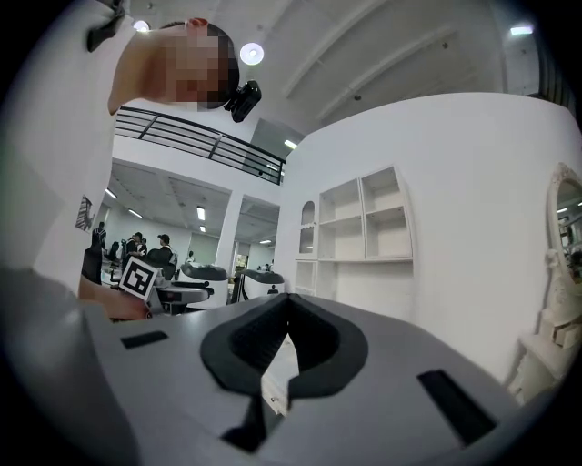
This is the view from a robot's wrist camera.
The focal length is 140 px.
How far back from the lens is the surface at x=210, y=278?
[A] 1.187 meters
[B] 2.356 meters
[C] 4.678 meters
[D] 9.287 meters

[A] 1.187 meters

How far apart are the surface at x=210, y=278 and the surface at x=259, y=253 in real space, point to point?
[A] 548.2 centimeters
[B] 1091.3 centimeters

[A] 548.2 centimeters

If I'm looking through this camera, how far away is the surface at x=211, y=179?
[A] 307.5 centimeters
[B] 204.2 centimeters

[B] 204.2 centimeters

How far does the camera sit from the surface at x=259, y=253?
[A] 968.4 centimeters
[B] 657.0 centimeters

[B] 657.0 centimeters

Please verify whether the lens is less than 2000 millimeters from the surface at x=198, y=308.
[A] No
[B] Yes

[B] Yes

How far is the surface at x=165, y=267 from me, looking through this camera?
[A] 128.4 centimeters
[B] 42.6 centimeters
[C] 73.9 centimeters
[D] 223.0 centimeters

[A] 128.4 centimeters

